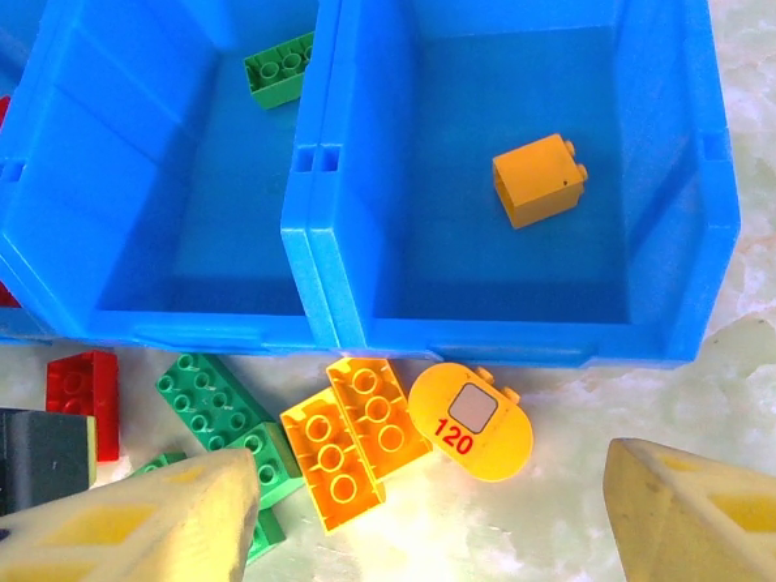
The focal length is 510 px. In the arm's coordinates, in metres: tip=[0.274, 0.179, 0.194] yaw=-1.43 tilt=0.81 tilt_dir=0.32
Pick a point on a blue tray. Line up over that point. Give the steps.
Blue tray: at (471, 56)
Where the gripper would land: (493, 462)
Offset right in the image ~ 0.003 m
Offset up in the image ~ 0.253 m
Image right, in the arm's axes = (cos(yaw), sin(yaw)) = (cos(-1.43), sin(-1.43)) = (0.140, -0.990)
Image up, in the arm's axes = (-sin(yaw), cos(yaw)) = (0.990, 0.140)
Move = offset right * image right + offset up * image up = 0.003 * (0.140, -0.990) + 0.253 * (0.990, 0.140) = (0.251, 0.032) m
New position = tip + move = (0.274, 0.179) + (0.251, 0.032) = (0.525, 0.211) m
Length of the move = sqrt(0.251**2 + 0.032**2) = 0.253 m
Lined up already (within 0.02 m)? 0.253 >= 0.02, so no
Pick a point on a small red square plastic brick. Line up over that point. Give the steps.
Small red square plastic brick: at (82, 382)
Where the gripper would land: (493, 462)
Offset right in the image ~ -0.236 m
Offset up in the image ~ 0.048 m
Image right, in the arm's axes = (cos(yaw), sin(yaw)) = (cos(-1.43), sin(-1.43)) = (0.140, -0.990)
Image up, in the arm's axes = (-sin(yaw), cos(yaw)) = (0.990, 0.140)
Move = offset right * image right + offset up * image up = -0.236 * (0.140, -0.990) + 0.048 * (0.990, 0.140) = (0.014, 0.240) m
New position = tip + move = (0.274, 0.179) + (0.014, 0.240) = (0.288, 0.419) m
Length of the move = sqrt(0.014**2 + 0.240**2) = 0.240 m
Lined up already (within 0.02 m)? 0.240 >= 0.02, so no
